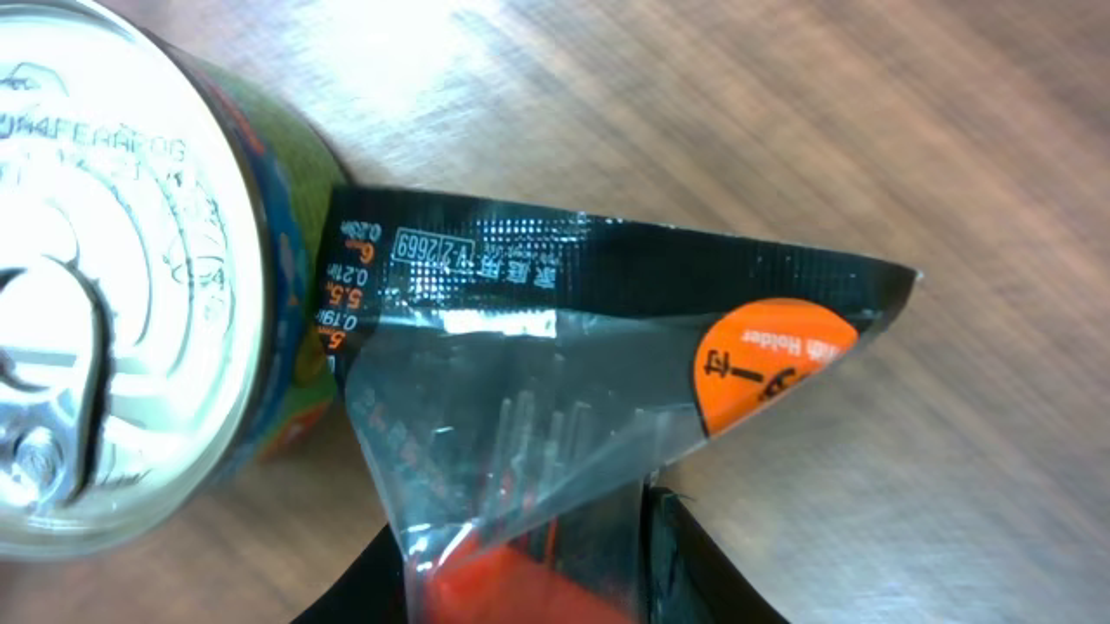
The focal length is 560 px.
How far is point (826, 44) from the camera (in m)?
0.088
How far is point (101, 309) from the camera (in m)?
0.070
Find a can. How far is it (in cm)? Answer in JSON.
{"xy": [170, 175], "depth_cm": 6.6}
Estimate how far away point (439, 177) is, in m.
0.097
